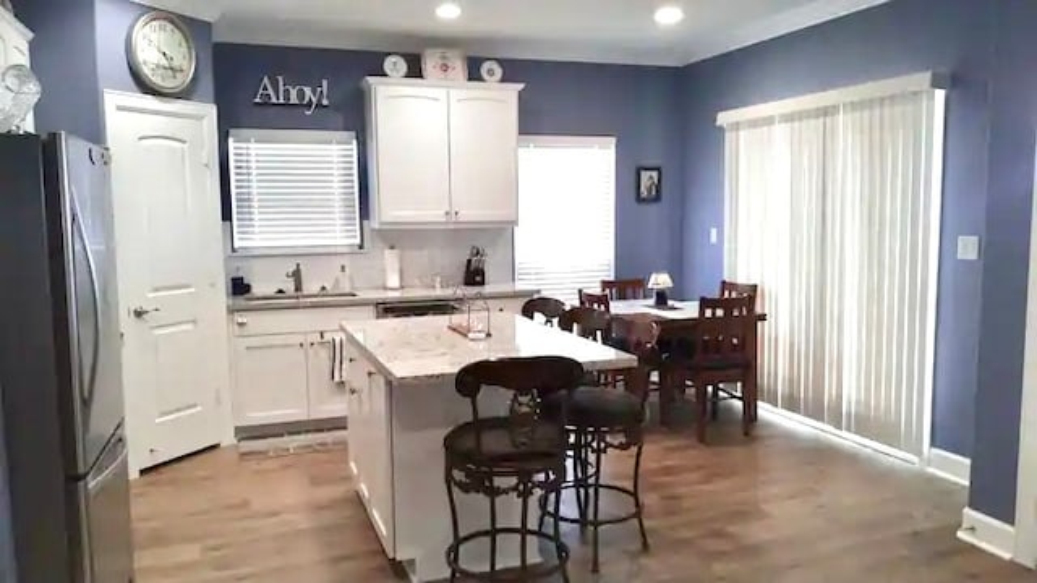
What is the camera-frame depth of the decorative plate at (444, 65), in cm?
561.7
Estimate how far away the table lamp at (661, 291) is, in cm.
555.1
